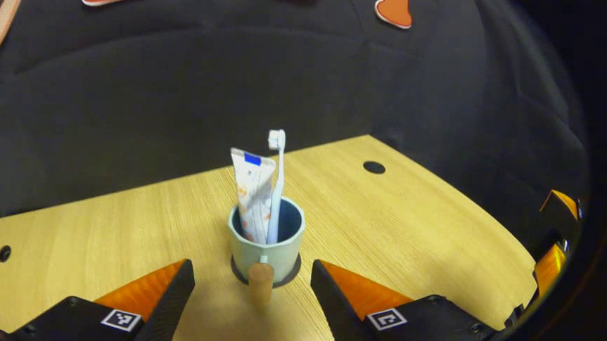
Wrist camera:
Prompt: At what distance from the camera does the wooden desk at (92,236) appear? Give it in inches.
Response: 9.9

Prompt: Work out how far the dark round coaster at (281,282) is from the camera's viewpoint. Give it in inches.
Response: 10.6

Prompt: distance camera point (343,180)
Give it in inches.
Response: 19.8

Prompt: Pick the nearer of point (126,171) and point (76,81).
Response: point (76,81)

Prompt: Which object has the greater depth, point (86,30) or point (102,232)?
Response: point (102,232)

